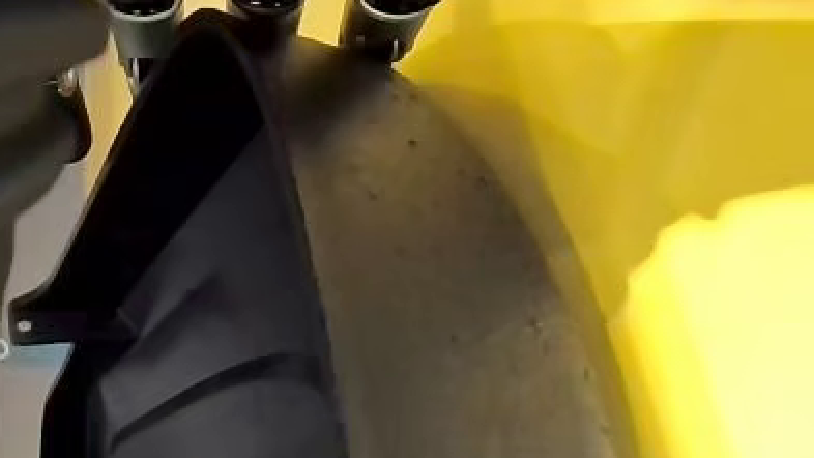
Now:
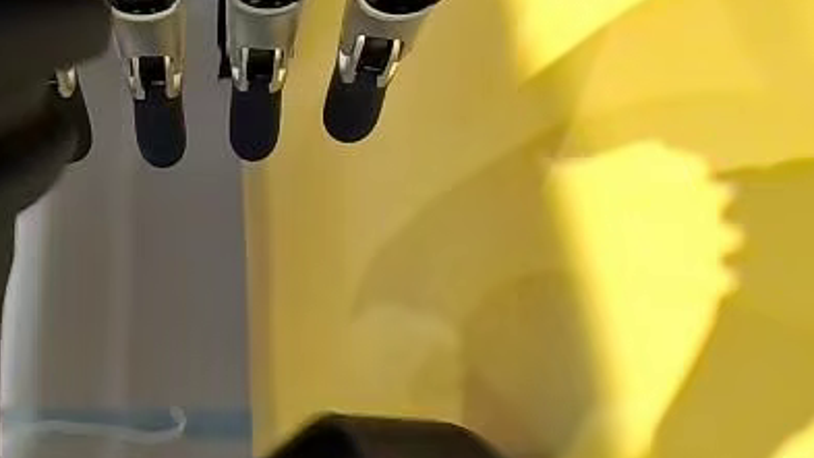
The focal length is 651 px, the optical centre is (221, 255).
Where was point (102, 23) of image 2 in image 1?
on the gripper
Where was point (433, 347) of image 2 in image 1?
hidden
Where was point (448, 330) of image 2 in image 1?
hidden
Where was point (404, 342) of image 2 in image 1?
hidden
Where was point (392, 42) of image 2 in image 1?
on the gripper
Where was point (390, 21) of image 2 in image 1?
on the gripper
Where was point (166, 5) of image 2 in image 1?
on the gripper
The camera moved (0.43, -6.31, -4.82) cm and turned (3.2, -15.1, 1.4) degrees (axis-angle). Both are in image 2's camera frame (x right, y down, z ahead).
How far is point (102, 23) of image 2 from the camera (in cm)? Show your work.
Same point in image 1: it moves with the camera, so can't triangulate
Depth ≈ 6.3 cm
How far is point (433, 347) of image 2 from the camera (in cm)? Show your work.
Same point in image 1: hidden, so can't triangulate
Depth ≈ 19.9 cm
